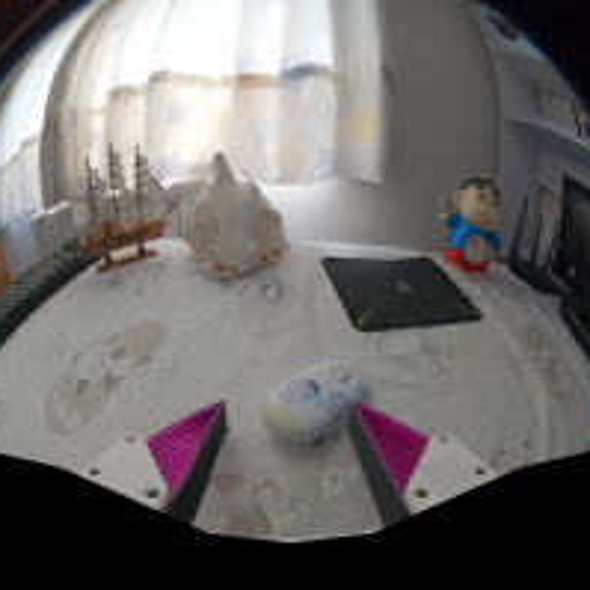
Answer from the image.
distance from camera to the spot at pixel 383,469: 80 millimeters.
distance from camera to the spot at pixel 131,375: 219 millimeters.
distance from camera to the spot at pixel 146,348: 254 millimeters.
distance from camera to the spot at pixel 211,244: 393 millimeters.
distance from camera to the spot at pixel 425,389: 233 millimeters.
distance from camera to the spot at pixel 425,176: 671 millimeters.
